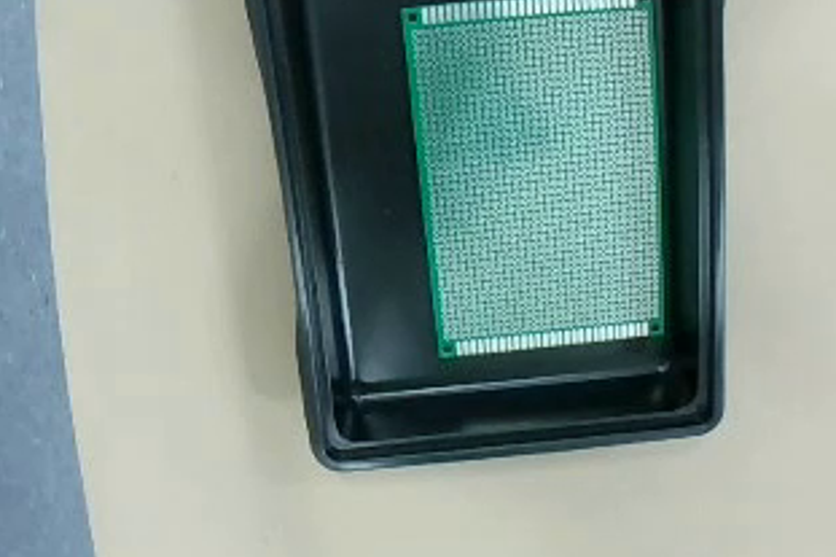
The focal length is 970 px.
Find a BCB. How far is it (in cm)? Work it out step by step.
Location: (538, 173)
Edge pixels: (420, 183), (659, 161)
Span in the image = √((659 − 420)² + (183 − 161)²) = 240 px
Physical span ≈ 7.9 cm
Distance = focal length × physical span / span in the image = 970 × 7.9 / 240 = 31.9 cm
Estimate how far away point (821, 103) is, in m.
0.308
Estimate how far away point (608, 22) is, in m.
0.294
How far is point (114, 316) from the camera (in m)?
0.330
